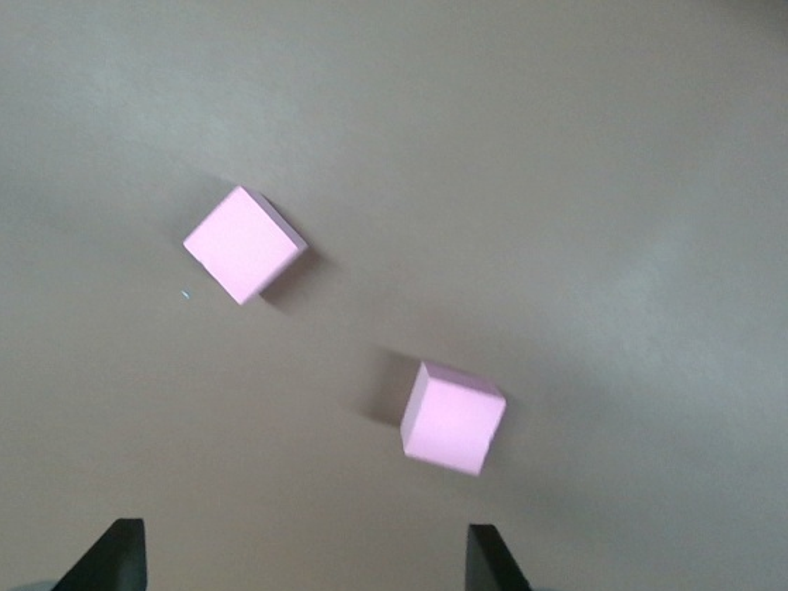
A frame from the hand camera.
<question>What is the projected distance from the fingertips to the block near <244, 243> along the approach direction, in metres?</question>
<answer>0.236 metres or so.</answer>
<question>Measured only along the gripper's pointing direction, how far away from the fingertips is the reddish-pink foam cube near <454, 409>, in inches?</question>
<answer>About 9.5 inches, forward only.</answer>
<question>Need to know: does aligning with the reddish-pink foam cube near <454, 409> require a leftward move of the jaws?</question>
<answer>No</answer>
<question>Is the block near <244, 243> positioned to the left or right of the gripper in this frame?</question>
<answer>From what I can see, left.</answer>
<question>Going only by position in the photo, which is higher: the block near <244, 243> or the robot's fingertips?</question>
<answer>In the photo, the block near <244, 243> appears higher than the robot's fingertips.</answer>
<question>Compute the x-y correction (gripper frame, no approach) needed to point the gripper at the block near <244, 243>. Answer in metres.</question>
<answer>It's 0.059 metres left and 0.114 metres up in the gripper's frame.</answer>
